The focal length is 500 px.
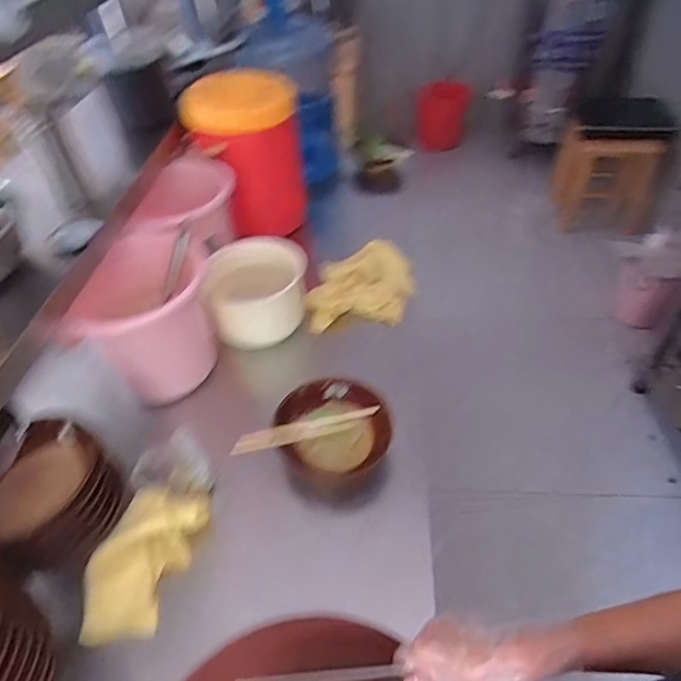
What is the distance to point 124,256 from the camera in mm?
866

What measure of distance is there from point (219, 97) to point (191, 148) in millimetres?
150

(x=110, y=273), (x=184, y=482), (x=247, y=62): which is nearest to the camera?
(x=184, y=482)

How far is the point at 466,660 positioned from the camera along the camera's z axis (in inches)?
17.13

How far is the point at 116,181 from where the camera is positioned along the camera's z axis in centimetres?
124.8

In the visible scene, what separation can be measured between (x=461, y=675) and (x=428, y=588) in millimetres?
482

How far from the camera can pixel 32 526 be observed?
63.7 cm

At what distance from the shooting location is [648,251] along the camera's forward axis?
6.975ft

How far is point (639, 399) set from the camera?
77.33 inches

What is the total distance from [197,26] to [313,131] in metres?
0.416

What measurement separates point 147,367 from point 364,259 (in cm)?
51.8

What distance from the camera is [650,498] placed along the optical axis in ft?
5.386

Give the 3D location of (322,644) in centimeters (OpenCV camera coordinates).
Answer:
(-2.1, 35.1, 57.6)

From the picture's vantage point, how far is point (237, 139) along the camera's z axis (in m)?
1.092

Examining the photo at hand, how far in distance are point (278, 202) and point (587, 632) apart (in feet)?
3.514

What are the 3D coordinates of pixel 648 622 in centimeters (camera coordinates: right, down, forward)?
(24.5, 22.5, 39.7)

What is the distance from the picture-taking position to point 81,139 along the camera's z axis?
3.868 feet

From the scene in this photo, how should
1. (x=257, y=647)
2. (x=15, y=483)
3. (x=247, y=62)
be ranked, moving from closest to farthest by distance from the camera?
(x=257, y=647) → (x=15, y=483) → (x=247, y=62)

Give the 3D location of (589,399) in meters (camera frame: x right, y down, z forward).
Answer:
(1.047, 0.247, 2.098)

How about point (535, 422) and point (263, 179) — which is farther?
point (535, 422)

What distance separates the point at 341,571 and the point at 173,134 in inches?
38.72

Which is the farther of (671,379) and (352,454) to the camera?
(671,379)

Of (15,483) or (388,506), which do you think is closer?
(15,483)
